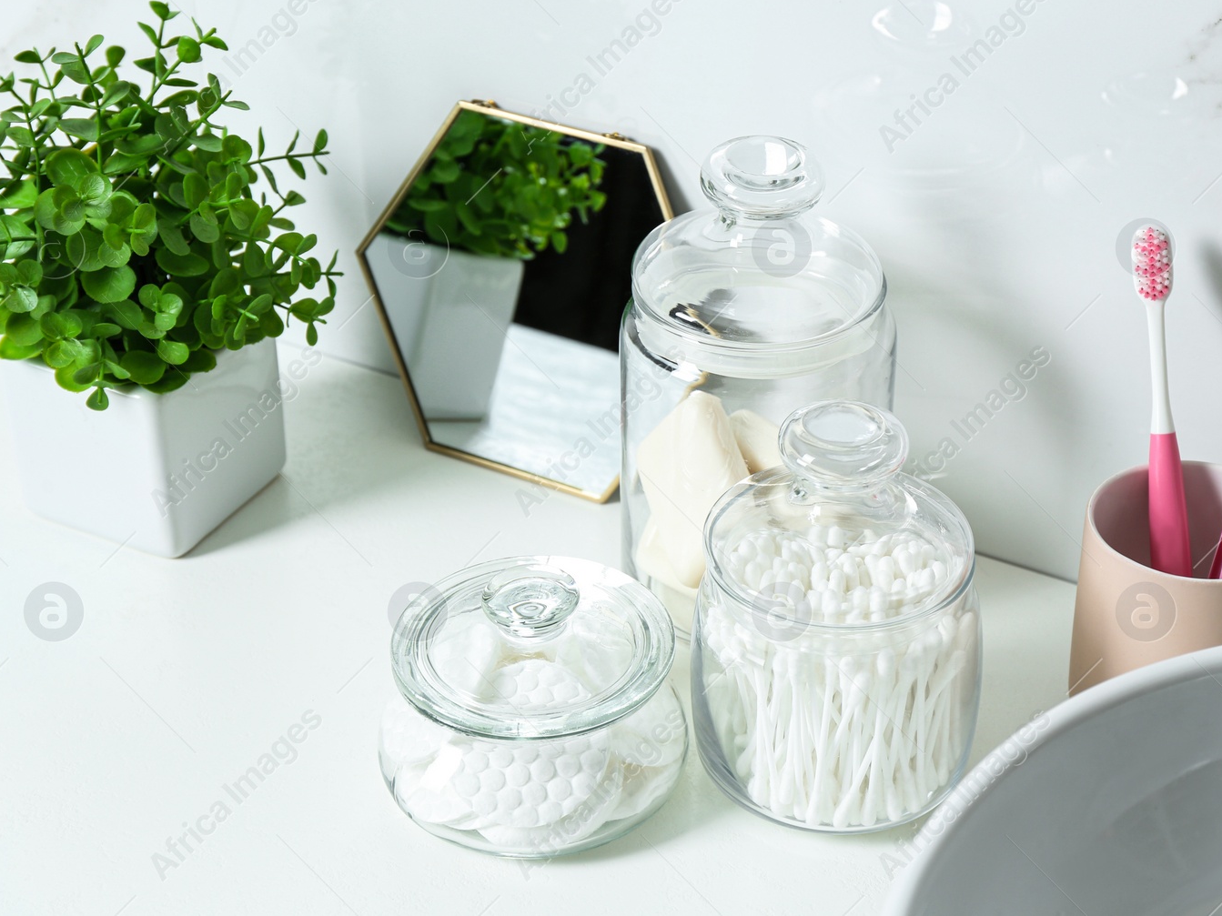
**please estimate depth for the glass jar with lid seen at <735, 346>
[cm]**
~77.8cm

**How far is the pink toothbrush seen at <1161, 408> from where the picture was taken in cm?**
~75.6cm

**distance from camera to the white ceramic square pot seen at <151, 450> in cm?**
~85.5cm

**What is the depth value of the beige ceramic cup seen at <1166, 600> in cm?**
~72.6cm

